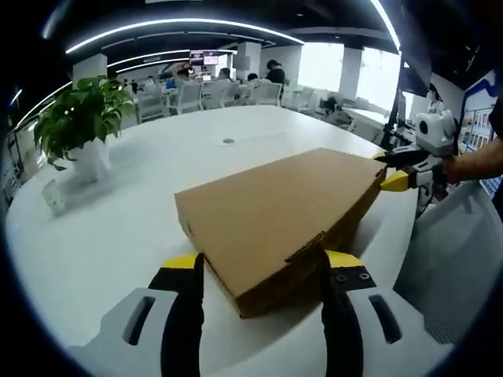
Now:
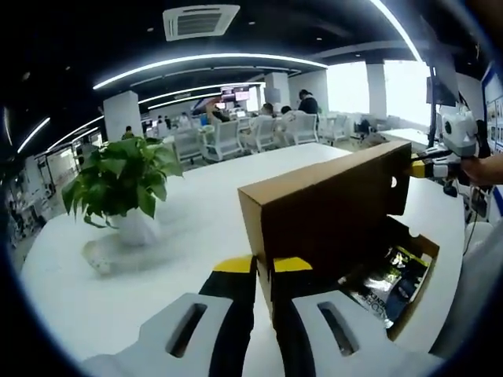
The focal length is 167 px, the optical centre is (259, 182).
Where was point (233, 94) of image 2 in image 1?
[202, 58]
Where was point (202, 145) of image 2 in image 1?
[164, 106]
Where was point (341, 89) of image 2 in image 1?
[313, 66]
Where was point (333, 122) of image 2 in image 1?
[299, 95]
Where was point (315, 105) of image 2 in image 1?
[283, 76]
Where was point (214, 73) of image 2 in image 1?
[188, 38]
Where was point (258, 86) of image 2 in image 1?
[229, 53]
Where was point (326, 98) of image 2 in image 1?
[297, 73]
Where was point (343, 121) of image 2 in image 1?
[309, 95]
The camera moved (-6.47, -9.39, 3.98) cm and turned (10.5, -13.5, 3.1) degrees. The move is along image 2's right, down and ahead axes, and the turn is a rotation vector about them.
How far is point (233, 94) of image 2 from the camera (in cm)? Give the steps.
Same point in image 1: (202, 58)
Lens distortion: too large to triangulate
Estimated depth ≈ 314.2 cm
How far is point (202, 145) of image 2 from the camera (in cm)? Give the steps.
Same point in image 1: (164, 106)
Lens distortion: too large to triangulate
Estimated depth ≈ 286.1 cm
